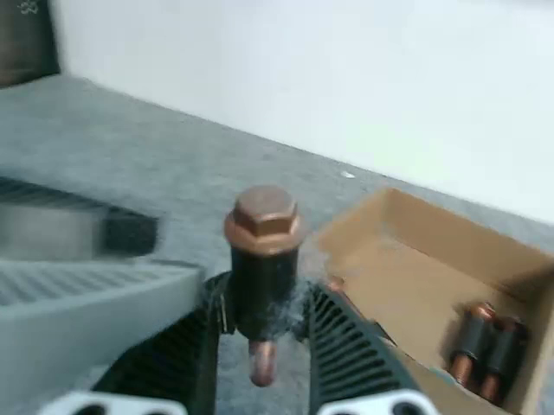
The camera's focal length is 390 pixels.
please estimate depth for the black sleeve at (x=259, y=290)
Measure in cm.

It's about 11 cm away.

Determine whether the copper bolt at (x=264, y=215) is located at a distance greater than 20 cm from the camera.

no

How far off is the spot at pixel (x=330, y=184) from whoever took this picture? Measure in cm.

45 cm or so.

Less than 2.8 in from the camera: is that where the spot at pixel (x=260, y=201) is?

no

